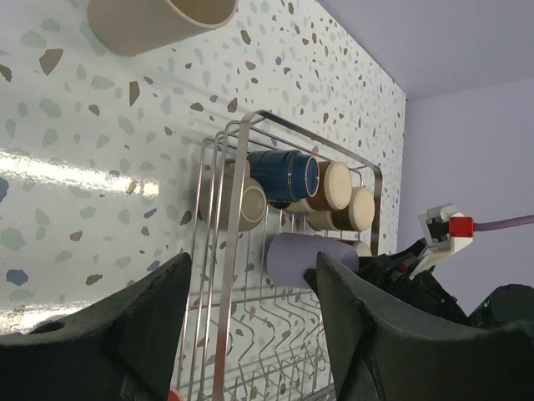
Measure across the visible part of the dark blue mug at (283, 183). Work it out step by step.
Actual span ≈ 6.1 cm
Endpoints: (283, 150), (283, 201)
Span in pixels = 201 − 150 = 51 px
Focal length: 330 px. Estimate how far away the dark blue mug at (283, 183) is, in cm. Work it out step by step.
Distance = focal length × actual span ÷ span in pixels = 330 × 6.1 ÷ 51 = 39.5 cm
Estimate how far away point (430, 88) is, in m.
0.872
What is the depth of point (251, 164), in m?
0.398
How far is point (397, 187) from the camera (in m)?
0.876
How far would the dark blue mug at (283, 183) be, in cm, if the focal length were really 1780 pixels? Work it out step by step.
Distance = focal length × actual span ÷ span in pixels = 1780 × 6.1 ÷ 51 = 212.9 cm
